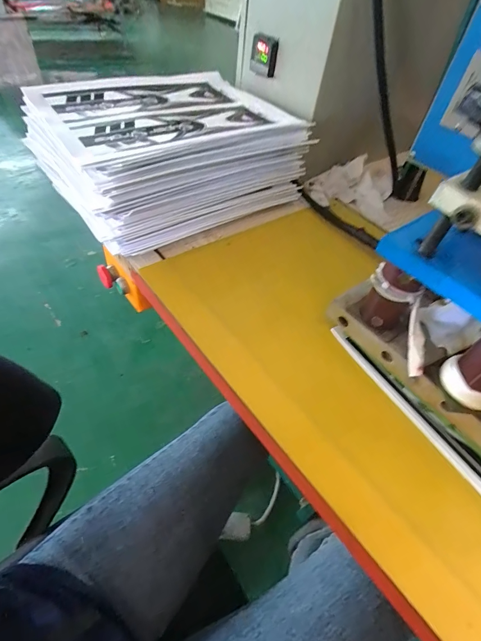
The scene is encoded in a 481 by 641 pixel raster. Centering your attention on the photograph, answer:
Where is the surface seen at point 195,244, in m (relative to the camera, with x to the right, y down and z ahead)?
(-0.067, -0.115, 0.507)

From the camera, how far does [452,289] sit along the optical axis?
11.02 inches

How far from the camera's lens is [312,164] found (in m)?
0.66

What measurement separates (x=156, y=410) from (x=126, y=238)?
951 mm

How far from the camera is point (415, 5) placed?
1.663 feet

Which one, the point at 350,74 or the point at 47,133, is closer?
the point at 47,133

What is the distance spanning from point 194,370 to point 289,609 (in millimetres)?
927

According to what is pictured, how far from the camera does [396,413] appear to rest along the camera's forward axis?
0.36 metres

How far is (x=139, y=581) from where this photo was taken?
40.9 centimetres

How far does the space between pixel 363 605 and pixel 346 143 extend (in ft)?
2.39

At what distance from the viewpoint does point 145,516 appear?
18.07 inches

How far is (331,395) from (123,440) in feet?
3.39

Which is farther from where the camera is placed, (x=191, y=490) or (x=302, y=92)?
(x=302, y=92)

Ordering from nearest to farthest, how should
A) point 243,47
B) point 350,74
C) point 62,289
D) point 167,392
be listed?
1. point 350,74
2. point 243,47
3. point 167,392
4. point 62,289

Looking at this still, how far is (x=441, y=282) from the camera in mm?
282

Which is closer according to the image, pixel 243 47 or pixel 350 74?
pixel 350 74

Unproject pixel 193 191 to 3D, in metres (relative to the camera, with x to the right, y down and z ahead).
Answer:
(-0.061, -0.168, 0.437)

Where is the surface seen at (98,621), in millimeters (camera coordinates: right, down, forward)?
(-150, 319, 356)

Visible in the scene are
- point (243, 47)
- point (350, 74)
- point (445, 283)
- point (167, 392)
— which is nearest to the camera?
point (445, 283)

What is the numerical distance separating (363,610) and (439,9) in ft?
2.77

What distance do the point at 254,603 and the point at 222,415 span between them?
0.830 feet

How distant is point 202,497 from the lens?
0.50 m

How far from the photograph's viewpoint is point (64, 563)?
41.6 centimetres
